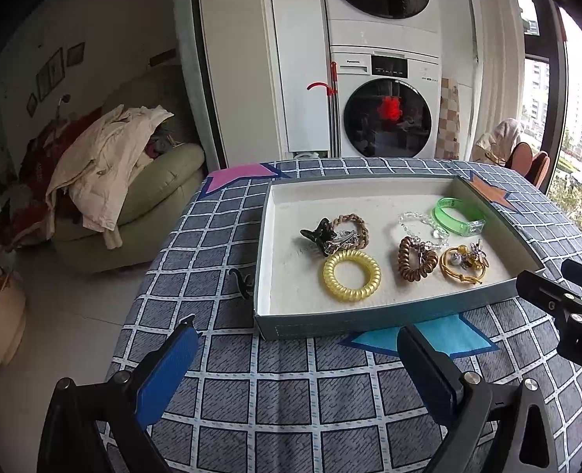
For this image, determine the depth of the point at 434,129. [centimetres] 108.4 cm
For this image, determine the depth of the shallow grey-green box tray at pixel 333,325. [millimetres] 158 mm
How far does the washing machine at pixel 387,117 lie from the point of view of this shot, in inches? 42.8 in
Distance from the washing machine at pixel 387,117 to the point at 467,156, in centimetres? 65.2 cm
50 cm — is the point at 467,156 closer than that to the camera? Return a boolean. False
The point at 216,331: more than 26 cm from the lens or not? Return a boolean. False
